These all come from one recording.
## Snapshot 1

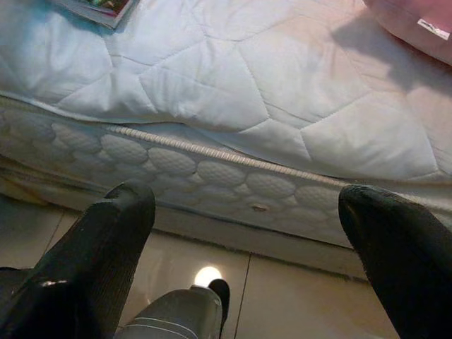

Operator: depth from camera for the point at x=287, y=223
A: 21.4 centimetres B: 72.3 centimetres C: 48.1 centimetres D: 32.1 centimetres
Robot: C
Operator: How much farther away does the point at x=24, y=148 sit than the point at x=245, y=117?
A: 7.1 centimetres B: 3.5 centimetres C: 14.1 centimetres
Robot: C
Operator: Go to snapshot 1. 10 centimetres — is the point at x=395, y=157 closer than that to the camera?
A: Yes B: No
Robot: B
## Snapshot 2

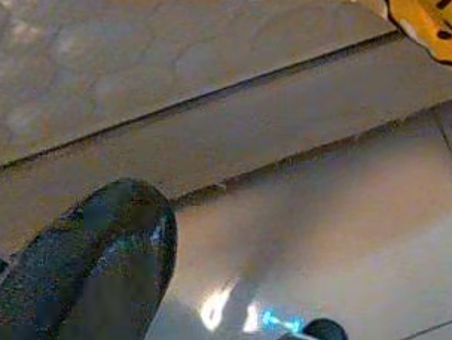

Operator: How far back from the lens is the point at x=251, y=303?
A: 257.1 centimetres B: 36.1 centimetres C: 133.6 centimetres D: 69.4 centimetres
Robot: D
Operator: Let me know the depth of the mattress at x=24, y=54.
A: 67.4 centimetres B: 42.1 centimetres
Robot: B
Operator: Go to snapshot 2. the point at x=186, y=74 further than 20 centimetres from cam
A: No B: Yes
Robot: B
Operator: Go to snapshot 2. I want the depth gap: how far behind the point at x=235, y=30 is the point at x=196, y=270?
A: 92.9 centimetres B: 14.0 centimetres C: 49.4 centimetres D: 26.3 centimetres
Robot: D
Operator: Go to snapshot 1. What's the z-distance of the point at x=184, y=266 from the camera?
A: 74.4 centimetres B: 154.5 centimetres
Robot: A
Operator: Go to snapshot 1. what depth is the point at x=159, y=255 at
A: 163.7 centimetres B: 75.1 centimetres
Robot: B
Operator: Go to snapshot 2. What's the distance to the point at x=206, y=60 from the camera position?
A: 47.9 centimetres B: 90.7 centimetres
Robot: A
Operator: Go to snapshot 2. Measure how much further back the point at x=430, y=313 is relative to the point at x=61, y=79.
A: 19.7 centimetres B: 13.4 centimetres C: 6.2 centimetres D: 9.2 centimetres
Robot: A
